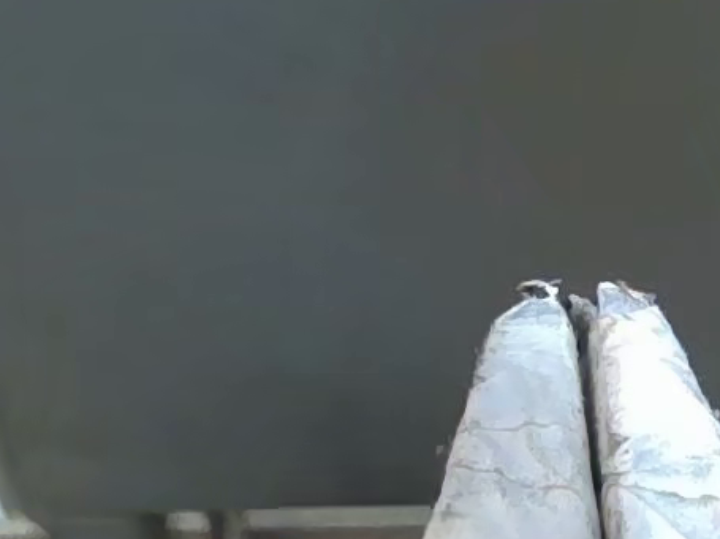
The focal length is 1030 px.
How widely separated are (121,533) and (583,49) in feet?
0.867

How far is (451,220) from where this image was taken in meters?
0.322

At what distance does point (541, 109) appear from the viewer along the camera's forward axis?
298mm

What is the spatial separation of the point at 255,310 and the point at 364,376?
0.151 feet

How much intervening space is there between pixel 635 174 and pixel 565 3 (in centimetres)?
5.9

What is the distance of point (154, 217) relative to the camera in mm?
323

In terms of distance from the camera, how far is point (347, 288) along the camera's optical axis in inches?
13.29

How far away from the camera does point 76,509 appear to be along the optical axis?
406mm

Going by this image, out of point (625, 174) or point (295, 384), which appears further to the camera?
point (295, 384)

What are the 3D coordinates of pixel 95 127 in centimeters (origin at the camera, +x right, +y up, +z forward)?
(-7.3, 3.9, 30.5)

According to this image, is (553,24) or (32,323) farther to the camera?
(32,323)

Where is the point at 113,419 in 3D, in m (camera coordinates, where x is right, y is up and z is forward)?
(-0.087, -0.054, 0.375)

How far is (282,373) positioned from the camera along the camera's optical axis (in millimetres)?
360

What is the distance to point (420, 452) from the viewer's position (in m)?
0.384

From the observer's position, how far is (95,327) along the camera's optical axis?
350mm

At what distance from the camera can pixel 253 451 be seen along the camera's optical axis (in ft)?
1.261

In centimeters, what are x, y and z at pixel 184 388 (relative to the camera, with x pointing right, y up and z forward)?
(-6.0, -4.2, 36.5)

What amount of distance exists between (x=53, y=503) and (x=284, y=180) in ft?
0.574

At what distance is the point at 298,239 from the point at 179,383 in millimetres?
75
